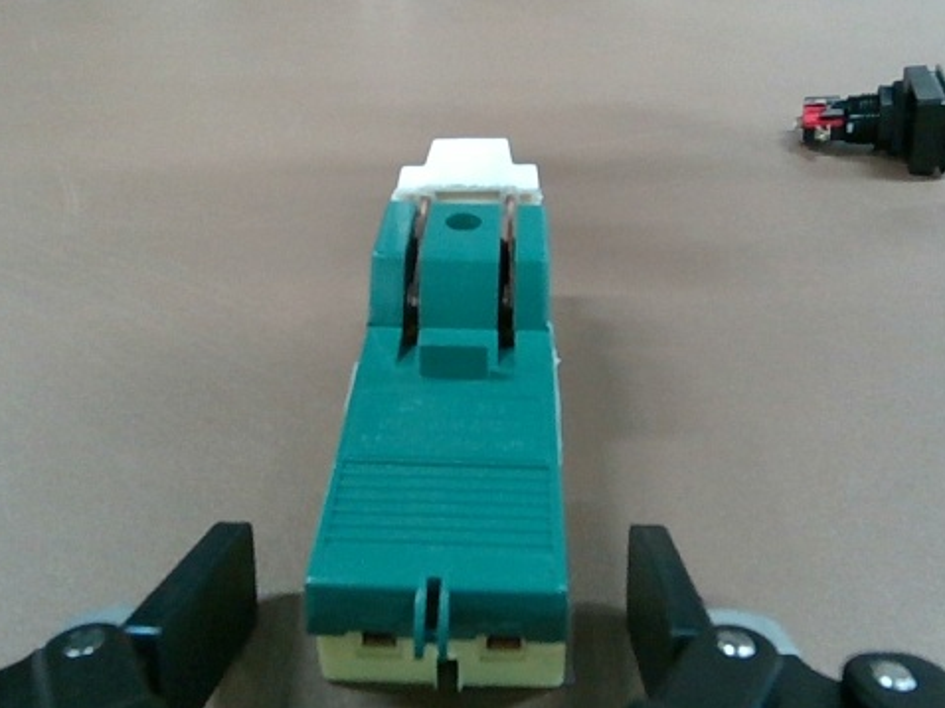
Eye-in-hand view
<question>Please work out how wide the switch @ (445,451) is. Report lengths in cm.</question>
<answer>4.2</answer>
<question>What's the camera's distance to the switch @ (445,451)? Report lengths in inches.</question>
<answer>5.7</answer>
